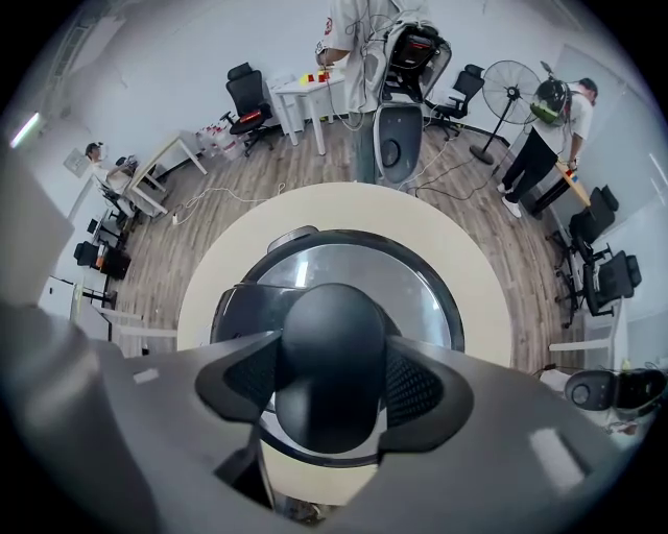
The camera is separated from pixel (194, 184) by 190.3 centimeters.
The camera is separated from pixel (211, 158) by 212.8 centimeters.
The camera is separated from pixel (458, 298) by 33.9 centimeters.
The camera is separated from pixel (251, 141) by 200.8 centimeters.
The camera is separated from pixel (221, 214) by 155.4 centimeters.
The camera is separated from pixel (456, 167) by 146.5 centimeters.
